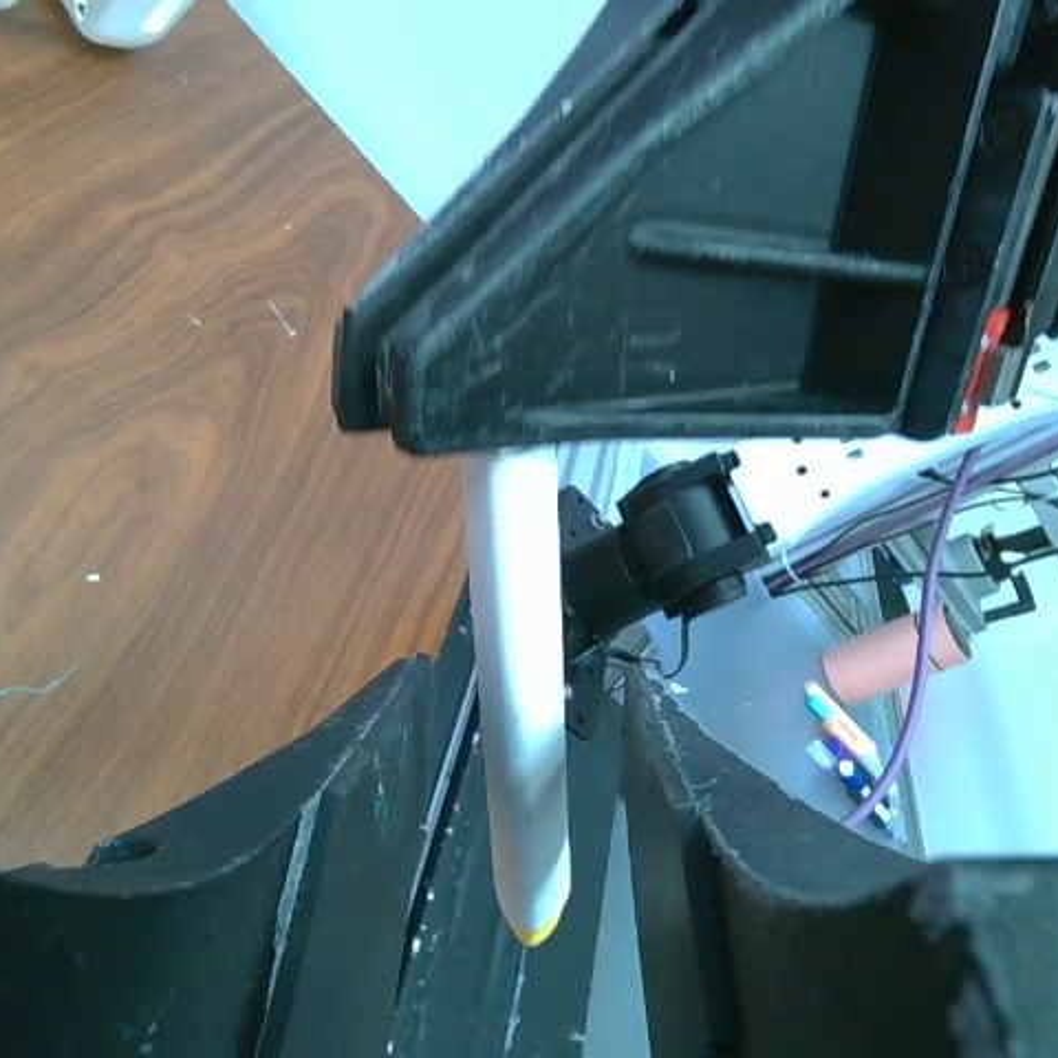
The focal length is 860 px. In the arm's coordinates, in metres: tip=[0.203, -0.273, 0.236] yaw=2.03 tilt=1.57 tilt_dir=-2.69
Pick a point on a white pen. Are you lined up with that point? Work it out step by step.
White pen: at (510, 486)
Going straight down, the gripper lands at: (10, 950)
Error right in the picture ≈ -0.034 m (as if seen from straight overhead; perspective puts the point's pixel right of the landing spot)
Error up in the picture ≈ -0.001 m
Picture right, in the arm's axes = (cos(yaw), sin(yaw)) = (cos(2.03), sin(2.03)) = (-0.443, 0.896)
Picture up, in the arm's axes = (-sin(yaw), cos(yaw)) = (-0.896, -0.443)
Move = error right · picture right + error up · picture up = -0.034 · (-0.443, 0.896) + (-0.001) · (-0.896, -0.443) = (0.016, -0.030) m
Target = tip + move = (0.203, -0.273) + (0.016, -0.030) = (0.219, -0.303) m
Length of the move = √(0.016² + (-0.030)²) = 0.034 m
Lined up (within 0.02 m)? 0.034 ≥ 0.02, so no
